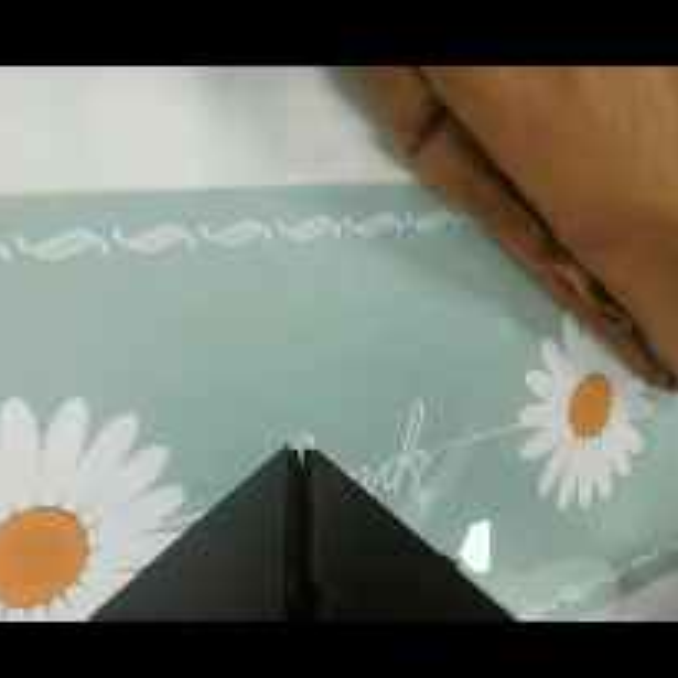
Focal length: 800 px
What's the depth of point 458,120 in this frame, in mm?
373 mm.

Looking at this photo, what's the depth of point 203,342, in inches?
12.5 in.

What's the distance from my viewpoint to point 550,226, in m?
0.411 m.

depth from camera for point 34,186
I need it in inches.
10.8 in.

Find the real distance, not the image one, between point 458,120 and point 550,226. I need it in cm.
7.8 cm.

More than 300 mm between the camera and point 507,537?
Yes.

